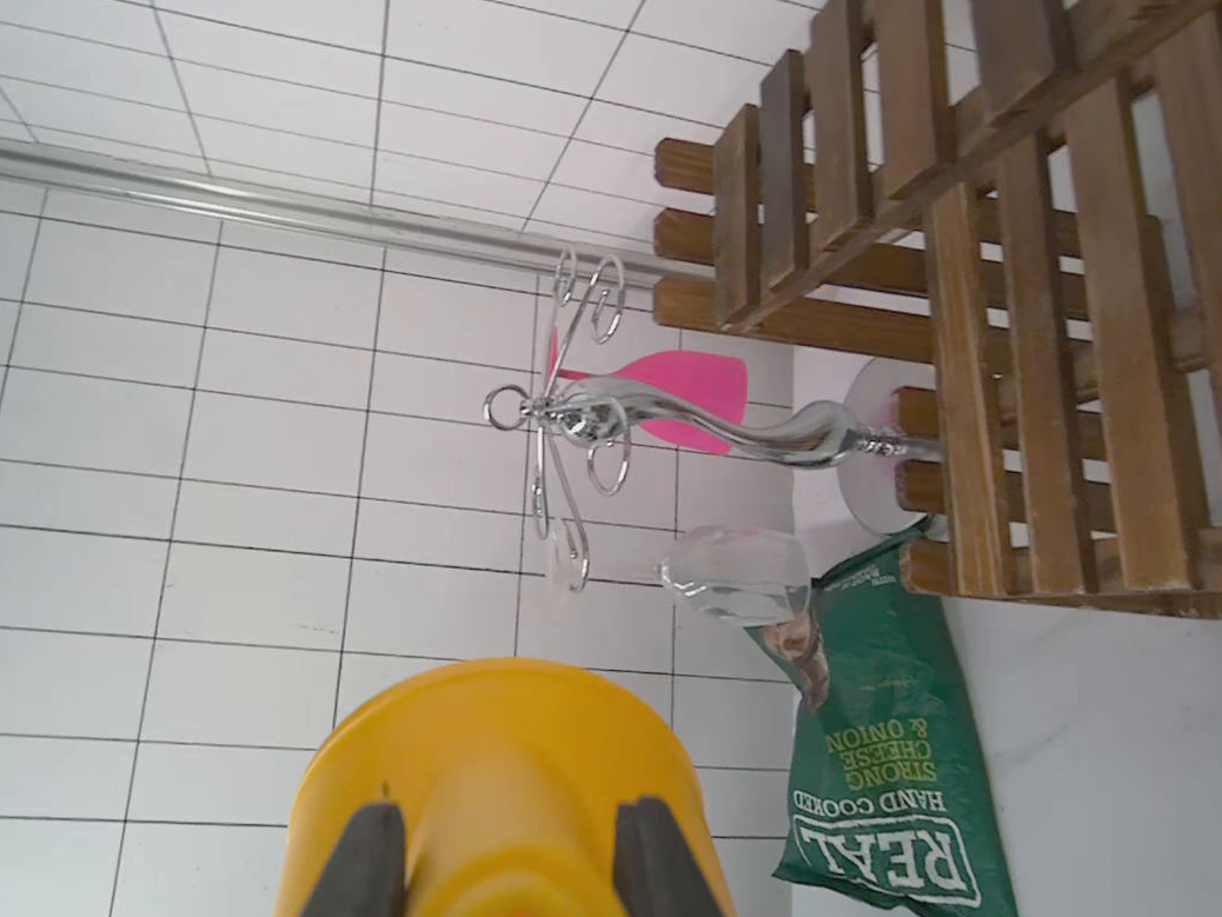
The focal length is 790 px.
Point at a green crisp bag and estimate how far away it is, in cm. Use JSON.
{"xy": [890, 808], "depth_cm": 56.8}
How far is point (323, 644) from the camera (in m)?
0.750
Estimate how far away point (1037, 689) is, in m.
0.504
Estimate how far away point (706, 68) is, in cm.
56.1
